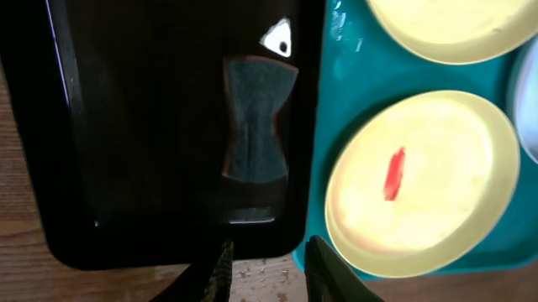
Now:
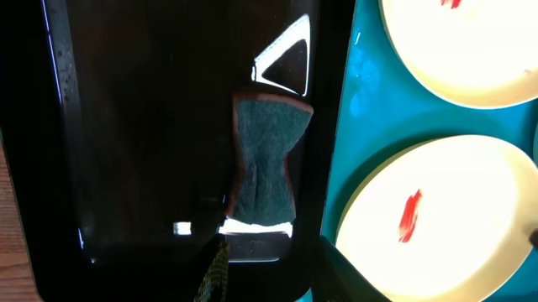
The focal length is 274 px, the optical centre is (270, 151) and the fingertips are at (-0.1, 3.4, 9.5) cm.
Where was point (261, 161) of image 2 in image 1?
[251, 118]
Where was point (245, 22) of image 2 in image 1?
out of view
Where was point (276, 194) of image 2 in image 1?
[267, 151]
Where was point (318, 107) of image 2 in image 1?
[302, 68]
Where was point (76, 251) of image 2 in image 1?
[82, 215]
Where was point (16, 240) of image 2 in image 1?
[24, 207]
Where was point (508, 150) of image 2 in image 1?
[481, 104]
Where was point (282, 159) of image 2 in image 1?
[271, 117]
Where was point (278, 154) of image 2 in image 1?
[267, 111]
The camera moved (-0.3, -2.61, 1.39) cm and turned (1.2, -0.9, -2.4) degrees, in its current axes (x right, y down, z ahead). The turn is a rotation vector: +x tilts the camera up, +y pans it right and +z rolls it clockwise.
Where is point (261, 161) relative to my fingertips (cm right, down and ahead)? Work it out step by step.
Match in image 1: (251, 118)
Lens distortion: small
Corrected for the turn = (251, 118) rotated by (-1.2, 0.9, 2.4) degrees = (257, 123)
Shift in y = 123 - 161 = -38 px
Pixels from centre = 123 - 151 = -28 px
Depth = (focal length * move down - pixels from centre * move ahead) / shift = (274 * (-2.61) - (-28) * 1.39) / (-38) = (-715.14 - (-38.92)) / (-38) = -676.22 / (-38) = 17.8 cm
Right of the camera = (x - centre x) * depth / focal length = (261 - 270) * 17.8 / 274 = -0.6 cm
Down from the camera = (y - centre y) * depth / focal length = (161 - 151) * 17.8 / 274 = 0.6 cm
From the fingertips = (right, down, depth) - fingertips = (-0.6, 0.6, 17.8) - (-0.1, 3.4, 9.5) = (-0.5, -2.8, 8.3) cm
Would the fingertips close on that exact spot? no
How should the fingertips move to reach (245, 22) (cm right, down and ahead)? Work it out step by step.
Match in image 1: out of view, so can't triangulate
Depth by eye ≈ 17.8 cm
Right of the camera = (x - centre x) * depth / focal length = (245 - 270) * 17.8 / 274 = -1.6 cm
Down from the camera = (y - centre y) * depth / focal length = (22 - 151) * 17.8 / 274 = -8.4 cm
From the fingertips = (right, down, depth) - fingertips = (-1.6, -8.4, 17.8) - (-0.1, 3.4, 9.5) = (-1.5, -11.8, 8.3) cm
Would the fingertips close on that exact spot? no
